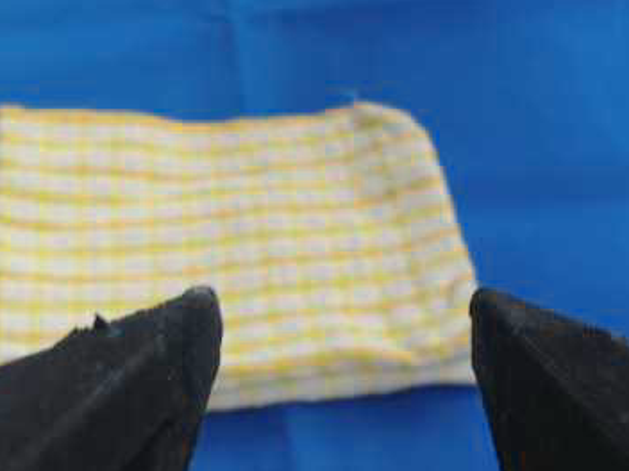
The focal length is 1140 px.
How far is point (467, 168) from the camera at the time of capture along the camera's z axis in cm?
46.5

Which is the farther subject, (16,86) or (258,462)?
(16,86)

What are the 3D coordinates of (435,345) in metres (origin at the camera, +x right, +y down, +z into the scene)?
(0.041, 0.037, 0.381)

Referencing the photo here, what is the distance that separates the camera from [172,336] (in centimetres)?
13.4

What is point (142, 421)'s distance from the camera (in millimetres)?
122

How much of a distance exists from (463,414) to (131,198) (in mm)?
150

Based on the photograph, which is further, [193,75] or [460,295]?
[193,75]

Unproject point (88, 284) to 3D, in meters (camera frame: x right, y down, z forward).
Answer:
(-0.080, 0.017, 0.402)

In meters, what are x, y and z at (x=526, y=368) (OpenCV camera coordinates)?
(0.025, 0.016, 0.133)

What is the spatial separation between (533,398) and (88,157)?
333 millimetres

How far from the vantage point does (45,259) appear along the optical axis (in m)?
0.41

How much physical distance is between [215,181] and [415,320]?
0.10 m

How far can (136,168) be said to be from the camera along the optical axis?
443mm

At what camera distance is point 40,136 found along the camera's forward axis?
1.443 feet

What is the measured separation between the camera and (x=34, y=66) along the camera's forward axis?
19.92 inches

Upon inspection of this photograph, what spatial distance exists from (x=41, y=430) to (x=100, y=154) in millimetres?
351

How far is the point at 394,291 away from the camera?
0.41 meters

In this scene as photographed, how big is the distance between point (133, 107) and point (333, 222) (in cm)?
11.3

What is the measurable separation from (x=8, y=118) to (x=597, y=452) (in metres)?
0.37

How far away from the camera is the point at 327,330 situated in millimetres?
387

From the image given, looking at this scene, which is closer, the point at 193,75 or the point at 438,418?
the point at 438,418
